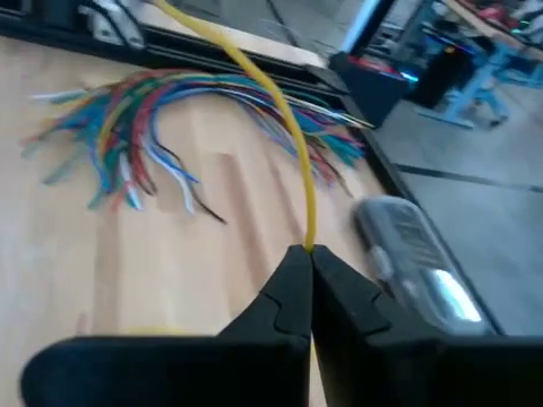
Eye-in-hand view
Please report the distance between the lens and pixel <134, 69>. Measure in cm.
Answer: 40 cm.
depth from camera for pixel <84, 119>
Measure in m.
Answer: I'd estimate 0.32 m.
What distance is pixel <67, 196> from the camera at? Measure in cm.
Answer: Close to 27 cm.
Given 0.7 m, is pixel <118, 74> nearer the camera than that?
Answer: yes
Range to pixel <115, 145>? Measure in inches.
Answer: I'd estimate 12 in.
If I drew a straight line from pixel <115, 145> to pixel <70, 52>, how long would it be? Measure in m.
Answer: Looks like 0.16 m.
